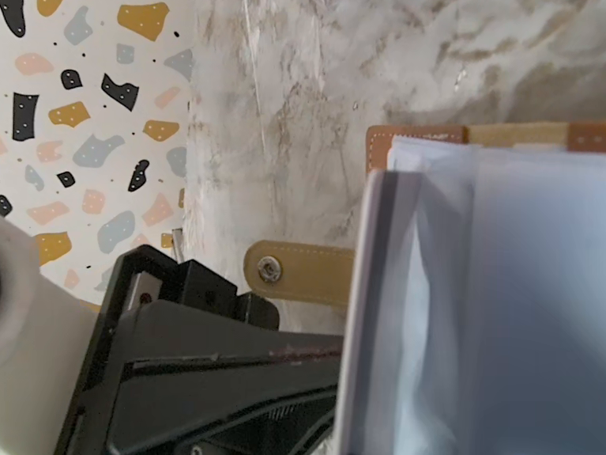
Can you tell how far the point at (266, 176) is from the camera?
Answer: Approximately 0.309 m
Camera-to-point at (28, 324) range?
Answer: Approximately 0.153 m
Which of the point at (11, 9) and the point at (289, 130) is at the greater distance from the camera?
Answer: The point at (11, 9)
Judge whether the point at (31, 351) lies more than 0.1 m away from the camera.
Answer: Yes
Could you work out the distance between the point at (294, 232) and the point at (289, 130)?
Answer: Approximately 0.048 m
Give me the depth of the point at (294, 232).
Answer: Approximately 0.265 m
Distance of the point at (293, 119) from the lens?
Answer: Approximately 0.262 m
